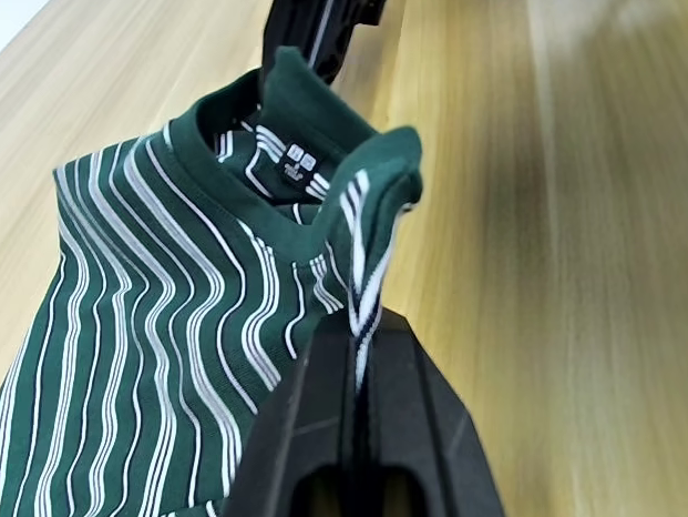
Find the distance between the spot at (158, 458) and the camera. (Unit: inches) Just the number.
5.1

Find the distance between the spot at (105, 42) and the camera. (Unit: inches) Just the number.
18.2

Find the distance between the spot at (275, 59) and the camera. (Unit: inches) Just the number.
6.4

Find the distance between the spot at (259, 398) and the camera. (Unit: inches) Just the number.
4.6

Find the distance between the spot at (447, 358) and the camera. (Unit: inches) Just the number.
5.1

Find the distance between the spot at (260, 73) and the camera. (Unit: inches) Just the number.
6.8

